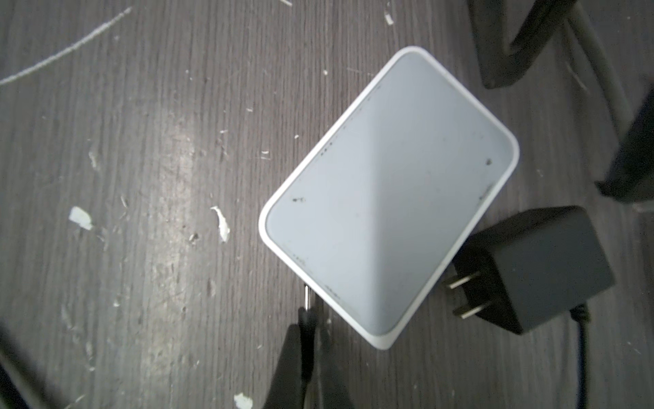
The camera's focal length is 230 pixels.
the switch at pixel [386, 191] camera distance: 11.5 centimetres
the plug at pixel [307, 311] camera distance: 10.6 centimetres
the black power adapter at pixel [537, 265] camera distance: 9.3 centimetres
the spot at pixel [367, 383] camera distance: 10.7 centimetres
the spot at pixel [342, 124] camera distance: 11.7 centimetres
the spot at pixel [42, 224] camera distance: 10.1 centimetres
